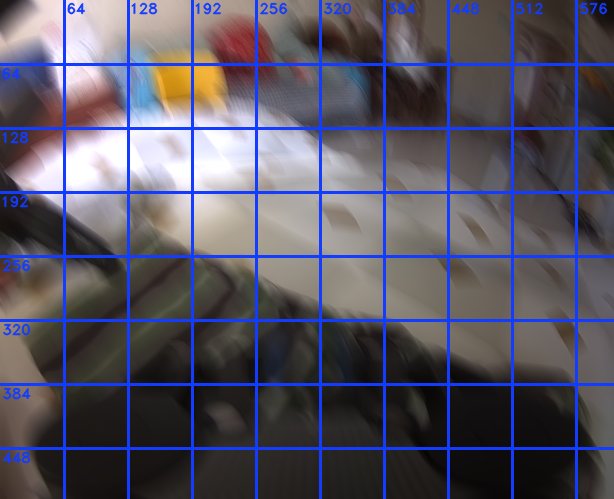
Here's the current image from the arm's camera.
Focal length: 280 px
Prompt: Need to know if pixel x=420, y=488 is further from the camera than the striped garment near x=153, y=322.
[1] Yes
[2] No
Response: [2]

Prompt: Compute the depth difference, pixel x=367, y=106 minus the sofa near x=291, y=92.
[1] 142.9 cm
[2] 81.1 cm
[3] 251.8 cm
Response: [2]

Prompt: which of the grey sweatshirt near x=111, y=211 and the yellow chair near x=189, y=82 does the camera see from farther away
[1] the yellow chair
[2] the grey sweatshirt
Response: [1]

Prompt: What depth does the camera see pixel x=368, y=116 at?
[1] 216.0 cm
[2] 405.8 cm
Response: [1]

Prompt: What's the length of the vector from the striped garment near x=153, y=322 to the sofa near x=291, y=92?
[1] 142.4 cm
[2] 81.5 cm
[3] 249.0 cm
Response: [1]

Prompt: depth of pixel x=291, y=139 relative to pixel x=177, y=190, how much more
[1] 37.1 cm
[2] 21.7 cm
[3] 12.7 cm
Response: [1]

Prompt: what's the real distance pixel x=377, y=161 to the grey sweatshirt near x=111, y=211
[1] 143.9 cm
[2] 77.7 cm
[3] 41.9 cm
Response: [1]

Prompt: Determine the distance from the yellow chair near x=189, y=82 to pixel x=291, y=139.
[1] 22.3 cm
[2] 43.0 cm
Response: [2]

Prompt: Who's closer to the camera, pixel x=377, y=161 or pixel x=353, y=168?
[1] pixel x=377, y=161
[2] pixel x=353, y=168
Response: [2]

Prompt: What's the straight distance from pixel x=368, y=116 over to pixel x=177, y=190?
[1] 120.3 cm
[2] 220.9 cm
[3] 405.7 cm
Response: [2]

